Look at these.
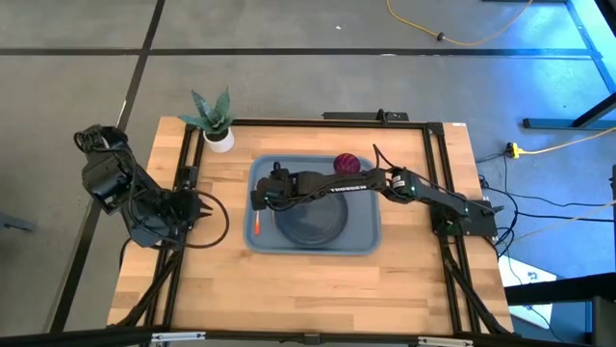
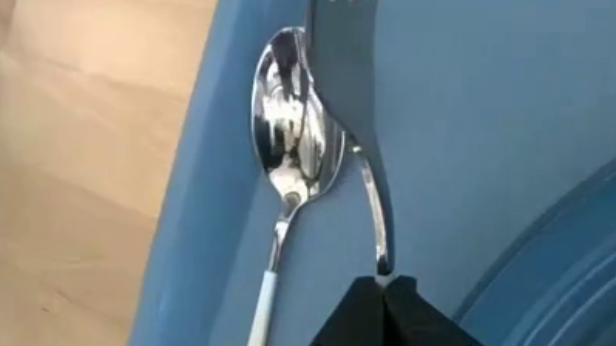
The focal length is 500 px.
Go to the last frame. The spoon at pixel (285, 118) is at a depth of 16.5 cm.
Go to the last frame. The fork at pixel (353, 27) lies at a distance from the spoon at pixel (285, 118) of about 6.9 cm.
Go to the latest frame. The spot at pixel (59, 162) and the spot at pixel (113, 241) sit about 4.9 cm from each other.
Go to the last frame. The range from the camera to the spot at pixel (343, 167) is 16.3 cm.
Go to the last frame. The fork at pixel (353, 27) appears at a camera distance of 9.9 cm.
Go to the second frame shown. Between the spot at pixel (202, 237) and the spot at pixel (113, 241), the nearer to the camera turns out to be the spot at pixel (202, 237).
